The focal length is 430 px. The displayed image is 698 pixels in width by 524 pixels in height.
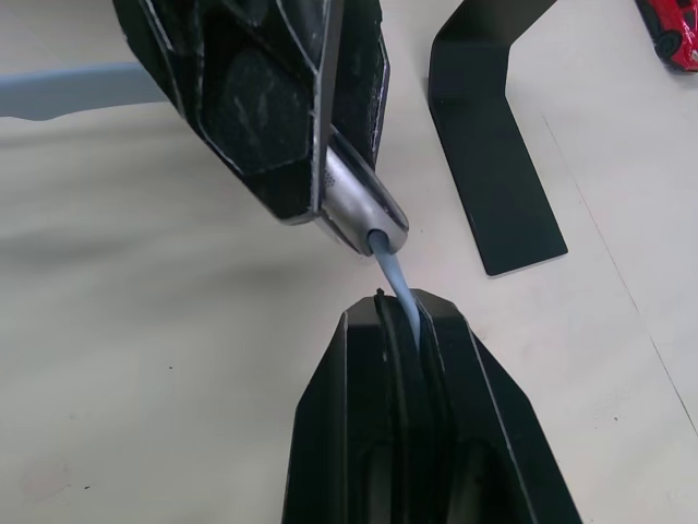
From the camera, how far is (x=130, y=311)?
0.137 meters

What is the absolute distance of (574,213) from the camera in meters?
0.232

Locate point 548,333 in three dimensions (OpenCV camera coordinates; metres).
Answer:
(0.096, 0.036, 0.203)

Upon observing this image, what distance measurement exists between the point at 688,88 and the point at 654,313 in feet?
0.658

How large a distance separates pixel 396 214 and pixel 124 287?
4.11 inches

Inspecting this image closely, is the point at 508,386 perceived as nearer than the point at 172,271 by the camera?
Yes

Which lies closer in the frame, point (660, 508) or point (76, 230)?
point (76, 230)

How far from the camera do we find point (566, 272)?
0.218 meters

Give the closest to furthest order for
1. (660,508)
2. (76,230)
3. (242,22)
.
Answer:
(242,22), (76,230), (660,508)

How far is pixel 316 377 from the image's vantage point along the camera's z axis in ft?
0.224

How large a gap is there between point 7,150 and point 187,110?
0.109 metres

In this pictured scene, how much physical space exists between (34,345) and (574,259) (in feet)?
0.772

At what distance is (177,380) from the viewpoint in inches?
5.36

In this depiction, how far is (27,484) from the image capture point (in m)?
0.118

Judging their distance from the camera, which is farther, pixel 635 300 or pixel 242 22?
pixel 635 300

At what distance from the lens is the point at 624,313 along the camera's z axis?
228 millimetres

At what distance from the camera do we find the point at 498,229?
20.8 cm

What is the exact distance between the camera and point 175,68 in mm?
59

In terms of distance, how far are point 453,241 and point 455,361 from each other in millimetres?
136

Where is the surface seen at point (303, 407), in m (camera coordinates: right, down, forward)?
(-0.007, 0.022, 0.064)

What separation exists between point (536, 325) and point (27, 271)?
0.203 metres

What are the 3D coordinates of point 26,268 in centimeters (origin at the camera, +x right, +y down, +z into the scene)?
(-9.9, 0.3, 12.9)

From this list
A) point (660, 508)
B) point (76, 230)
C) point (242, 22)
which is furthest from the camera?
point (660, 508)
